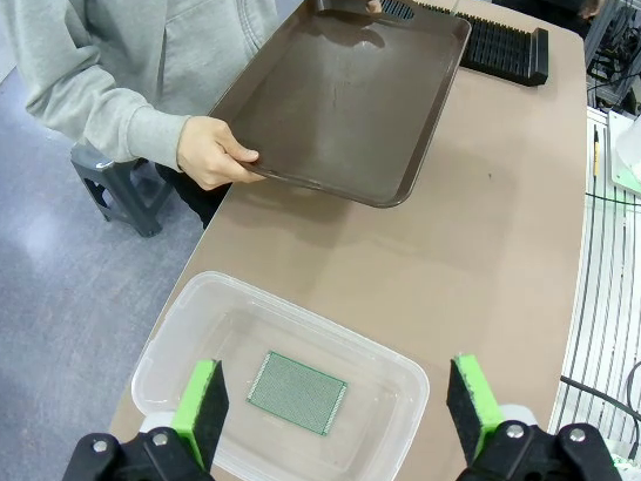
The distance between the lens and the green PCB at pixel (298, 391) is 0.55 m.
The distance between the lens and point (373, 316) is 0.59 m.
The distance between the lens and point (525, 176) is 0.68 m.
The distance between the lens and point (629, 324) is 0.68 m.
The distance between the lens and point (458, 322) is 0.58 m.
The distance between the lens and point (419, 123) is 0.53 m.
